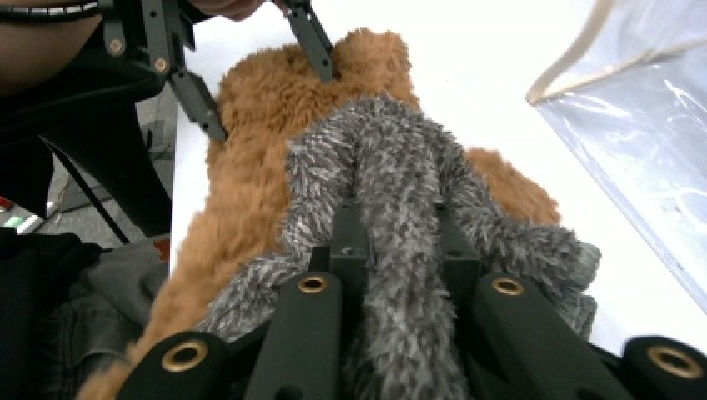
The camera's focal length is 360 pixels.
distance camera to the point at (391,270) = 2.8 inches
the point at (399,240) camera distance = 3.0 inches
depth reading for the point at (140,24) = 7.2 inches
